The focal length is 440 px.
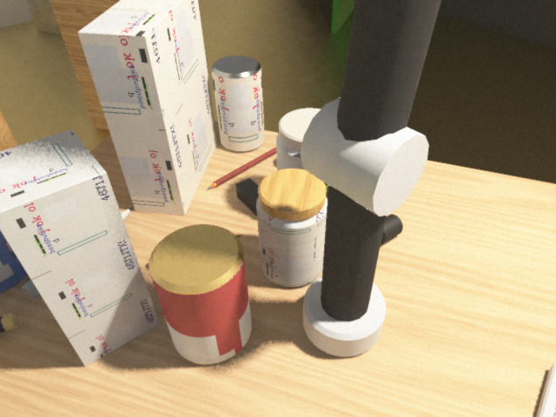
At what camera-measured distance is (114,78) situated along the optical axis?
0.437m

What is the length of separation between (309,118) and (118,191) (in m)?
0.276

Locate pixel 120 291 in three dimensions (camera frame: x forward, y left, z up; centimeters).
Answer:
(37.9, 13.2, -7.0)

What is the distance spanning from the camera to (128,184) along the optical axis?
0.528 m

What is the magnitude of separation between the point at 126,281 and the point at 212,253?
83 mm

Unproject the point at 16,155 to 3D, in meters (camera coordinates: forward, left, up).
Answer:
(0.328, 0.187, 0.038)

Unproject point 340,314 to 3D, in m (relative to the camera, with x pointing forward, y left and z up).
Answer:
(0.381, -0.055, -0.093)

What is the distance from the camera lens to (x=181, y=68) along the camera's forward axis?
1.629ft

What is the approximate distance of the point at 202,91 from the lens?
57.9cm

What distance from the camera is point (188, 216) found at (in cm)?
54.7

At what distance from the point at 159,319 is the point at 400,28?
344 millimetres

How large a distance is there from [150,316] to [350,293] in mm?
191

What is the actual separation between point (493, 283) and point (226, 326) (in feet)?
0.946

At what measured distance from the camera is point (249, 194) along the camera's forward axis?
543 mm

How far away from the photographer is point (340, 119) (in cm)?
27.3

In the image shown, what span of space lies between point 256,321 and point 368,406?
0.427 ft

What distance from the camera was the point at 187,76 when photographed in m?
0.517

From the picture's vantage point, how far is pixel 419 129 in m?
2.053
